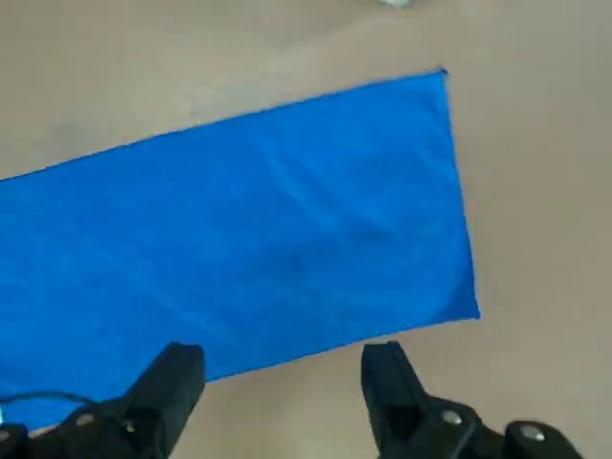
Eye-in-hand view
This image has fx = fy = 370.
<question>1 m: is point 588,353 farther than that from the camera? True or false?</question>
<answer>false</answer>
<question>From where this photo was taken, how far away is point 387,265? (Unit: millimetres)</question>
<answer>The depth is 508 mm.</answer>
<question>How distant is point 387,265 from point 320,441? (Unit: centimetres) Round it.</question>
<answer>Looks like 30 cm.</answer>
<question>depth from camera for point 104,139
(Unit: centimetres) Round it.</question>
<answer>Close to 44 cm.</answer>
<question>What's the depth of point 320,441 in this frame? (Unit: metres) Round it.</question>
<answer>Roughly 0.57 m.</answer>
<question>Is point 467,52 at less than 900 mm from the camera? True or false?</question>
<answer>true</answer>
